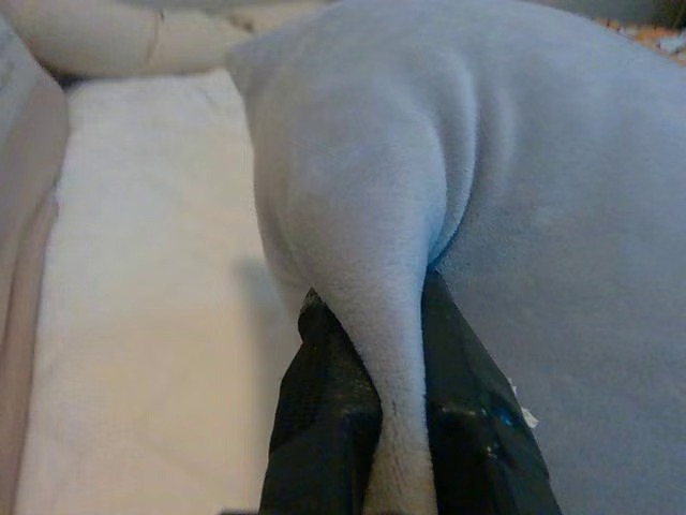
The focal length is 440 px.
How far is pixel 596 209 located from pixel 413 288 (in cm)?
6.0

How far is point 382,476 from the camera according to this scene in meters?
0.06

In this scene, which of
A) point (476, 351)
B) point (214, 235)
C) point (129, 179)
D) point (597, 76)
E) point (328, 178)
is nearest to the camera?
point (476, 351)

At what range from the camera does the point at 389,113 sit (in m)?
0.10

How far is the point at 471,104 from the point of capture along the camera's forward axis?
10.6 centimetres

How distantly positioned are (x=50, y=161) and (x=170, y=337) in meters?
0.40

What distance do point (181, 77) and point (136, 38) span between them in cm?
11.2

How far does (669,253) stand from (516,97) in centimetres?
5.2

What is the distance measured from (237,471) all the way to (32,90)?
66.2 cm

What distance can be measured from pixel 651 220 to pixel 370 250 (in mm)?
72

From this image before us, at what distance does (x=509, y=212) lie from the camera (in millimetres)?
104

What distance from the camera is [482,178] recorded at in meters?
0.10

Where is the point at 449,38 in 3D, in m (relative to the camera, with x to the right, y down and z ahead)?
(0.029, -0.063, 0.124)

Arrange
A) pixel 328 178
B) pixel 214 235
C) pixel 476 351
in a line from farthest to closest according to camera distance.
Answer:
1. pixel 214 235
2. pixel 328 178
3. pixel 476 351

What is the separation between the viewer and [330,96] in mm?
109

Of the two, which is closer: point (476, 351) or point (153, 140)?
point (476, 351)

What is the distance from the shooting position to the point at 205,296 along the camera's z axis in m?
0.41

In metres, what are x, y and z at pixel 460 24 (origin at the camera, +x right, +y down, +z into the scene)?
(0.034, -0.071, 0.131)

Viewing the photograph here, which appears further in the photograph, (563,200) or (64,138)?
(64,138)

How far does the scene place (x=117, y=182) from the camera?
58.9 centimetres

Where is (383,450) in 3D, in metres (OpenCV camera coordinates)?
(0.005, 0.026, 0.061)

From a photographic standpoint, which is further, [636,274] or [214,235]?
[214,235]

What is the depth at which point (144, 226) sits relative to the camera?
0.51 meters
